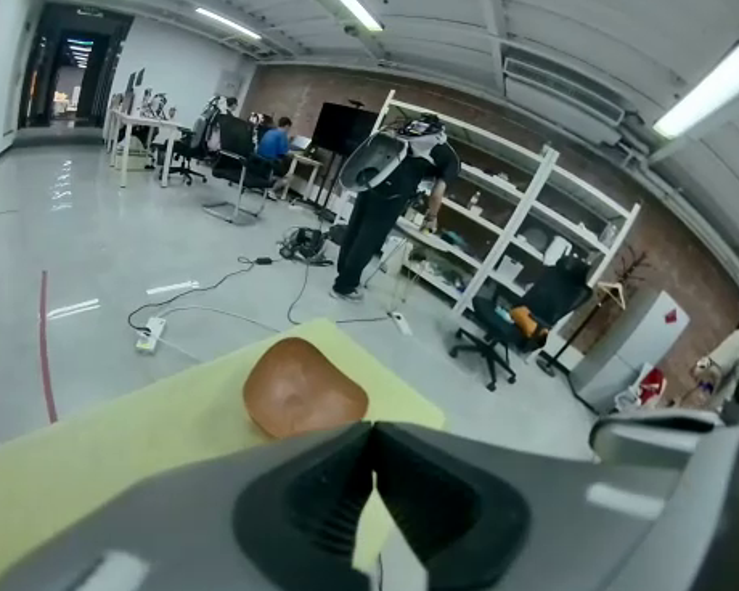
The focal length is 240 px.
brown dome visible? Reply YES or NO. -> YES
